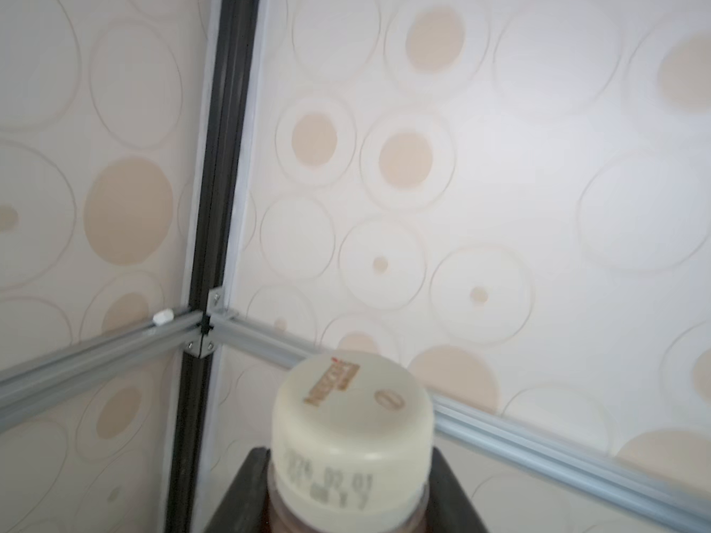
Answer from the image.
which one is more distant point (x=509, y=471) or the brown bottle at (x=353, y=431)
Point (x=509, y=471).
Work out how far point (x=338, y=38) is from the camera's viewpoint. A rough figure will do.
Approximately 389 millimetres.
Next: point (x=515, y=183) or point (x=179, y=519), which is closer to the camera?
Point (x=515, y=183).
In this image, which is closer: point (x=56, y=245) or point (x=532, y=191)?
Point (x=56, y=245).
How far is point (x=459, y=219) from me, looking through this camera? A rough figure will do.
Approximately 382 millimetres.
